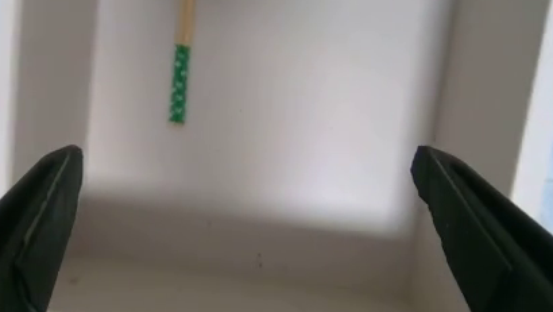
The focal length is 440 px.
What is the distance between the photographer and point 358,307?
38.8 centimetres

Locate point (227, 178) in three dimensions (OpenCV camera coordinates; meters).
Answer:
(-0.048, 0.022, 0.420)

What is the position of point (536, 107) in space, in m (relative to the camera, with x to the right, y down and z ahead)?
(0.157, -0.029, 0.294)

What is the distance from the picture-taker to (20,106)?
28.6 cm

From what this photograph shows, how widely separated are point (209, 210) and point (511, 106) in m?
0.26

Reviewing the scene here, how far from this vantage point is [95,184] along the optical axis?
40.6 cm

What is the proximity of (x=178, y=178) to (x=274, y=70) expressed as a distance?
0.446 ft

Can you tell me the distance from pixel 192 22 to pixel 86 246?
235 millimetres

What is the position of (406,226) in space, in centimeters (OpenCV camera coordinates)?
(11.9, 6.6, 42.9)

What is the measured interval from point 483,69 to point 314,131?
14.4cm

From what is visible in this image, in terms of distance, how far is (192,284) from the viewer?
380 millimetres

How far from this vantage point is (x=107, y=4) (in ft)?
1.29

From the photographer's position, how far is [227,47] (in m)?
0.41

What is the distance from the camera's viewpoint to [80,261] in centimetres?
38.4

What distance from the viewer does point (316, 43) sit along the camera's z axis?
41.8 centimetres

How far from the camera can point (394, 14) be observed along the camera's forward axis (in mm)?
416

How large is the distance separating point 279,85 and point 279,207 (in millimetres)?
114

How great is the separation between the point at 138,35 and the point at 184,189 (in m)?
0.15
